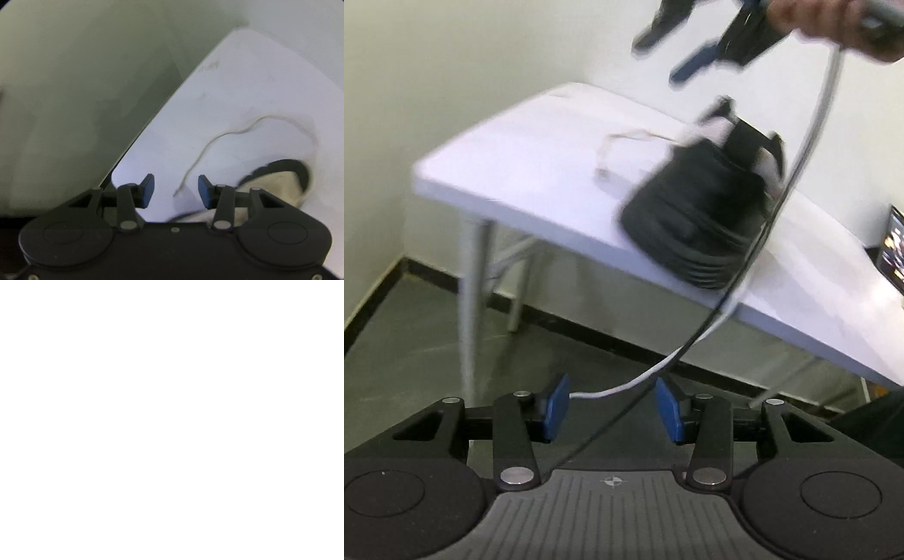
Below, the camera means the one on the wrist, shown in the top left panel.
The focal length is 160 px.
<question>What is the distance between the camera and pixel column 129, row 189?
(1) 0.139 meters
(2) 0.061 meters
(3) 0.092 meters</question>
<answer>3</answer>
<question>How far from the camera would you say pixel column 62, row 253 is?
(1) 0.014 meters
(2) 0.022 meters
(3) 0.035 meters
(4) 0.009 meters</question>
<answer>3</answer>
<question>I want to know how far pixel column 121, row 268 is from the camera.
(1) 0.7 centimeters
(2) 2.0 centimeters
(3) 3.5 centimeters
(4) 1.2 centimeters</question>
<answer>3</answer>
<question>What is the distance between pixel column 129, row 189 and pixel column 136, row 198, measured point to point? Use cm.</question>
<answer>0.8 centimeters</answer>
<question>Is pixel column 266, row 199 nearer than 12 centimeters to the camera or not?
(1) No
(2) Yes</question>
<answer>2</answer>
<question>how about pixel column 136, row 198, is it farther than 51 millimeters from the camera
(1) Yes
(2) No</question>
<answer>1</answer>
